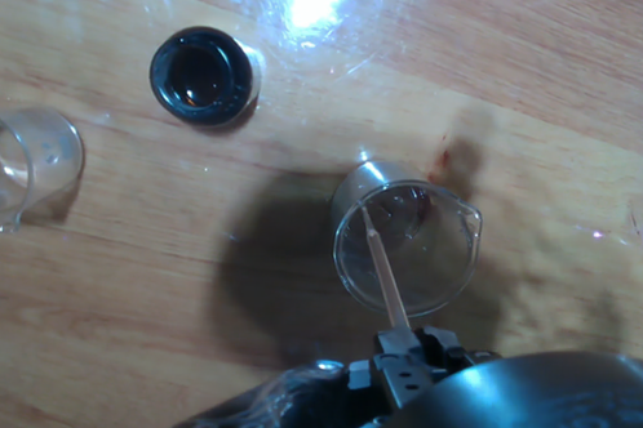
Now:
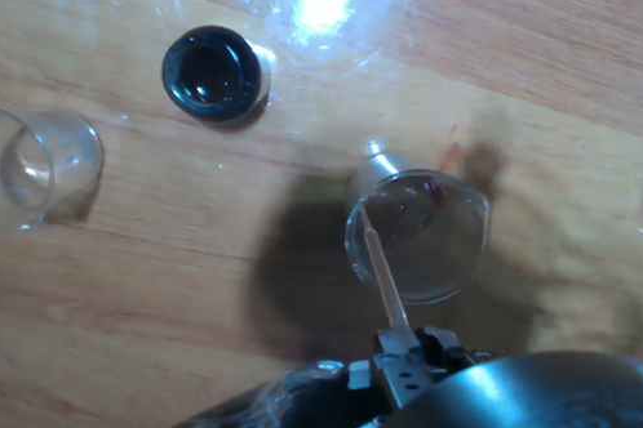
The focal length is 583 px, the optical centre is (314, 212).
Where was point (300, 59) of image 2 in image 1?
[290, 63]
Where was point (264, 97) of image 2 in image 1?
[253, 100]
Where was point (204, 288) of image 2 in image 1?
[185, 293]
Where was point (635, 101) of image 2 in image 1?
[625, 115]
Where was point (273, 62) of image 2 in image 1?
[263, 65]
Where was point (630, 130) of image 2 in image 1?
[619, 144]
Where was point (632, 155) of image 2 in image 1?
[619, 169]
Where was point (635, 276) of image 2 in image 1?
[620, 290]
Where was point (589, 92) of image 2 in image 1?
[579, 104]
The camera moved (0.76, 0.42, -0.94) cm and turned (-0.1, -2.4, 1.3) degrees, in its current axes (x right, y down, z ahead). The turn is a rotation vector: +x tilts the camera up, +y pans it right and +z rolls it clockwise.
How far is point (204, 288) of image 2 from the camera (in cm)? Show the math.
Same point in image 1: (185, 293)
Lens distortion: small
Without the rotation = (185, 293) rotated by (0.1, 2.4, -1.3) degrees = (212, 294)
Shift in x = 212 - 204 = 8 px, too small to triangulate
Estimated depth: about 45.8 cm
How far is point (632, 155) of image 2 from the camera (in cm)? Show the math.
Same point in image 1: (619, 169)
Lens distortion: small
Without the rotation = (619, 169) rotated by (0.1, 2.4, -1.3) degrees = (650, 160)
Shift in x = 650 - 632 = 18 px
Pixels from centre = 650 - 314 = 336 px
Depth = (focal length * move right - pixels from centre * move ahead) / shift = (583 * 0.76 - 336 * (-0.94)) / 18 = (443.08 - (-315.84)) / 18 = 758.92 / 18 = 42.2 cm
